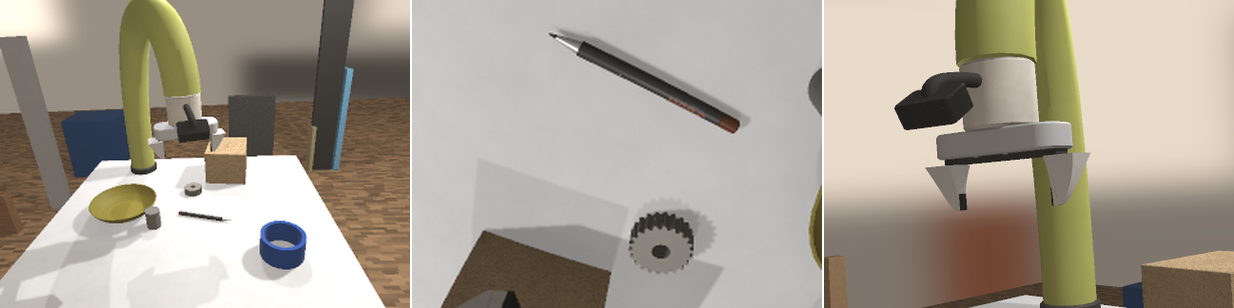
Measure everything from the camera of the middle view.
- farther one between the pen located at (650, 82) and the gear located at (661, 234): gear
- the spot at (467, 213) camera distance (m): 0.346
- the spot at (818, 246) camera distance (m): 0.272
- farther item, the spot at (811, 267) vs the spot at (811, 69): spot at (811, 267)
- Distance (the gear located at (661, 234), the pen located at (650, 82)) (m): 0.115
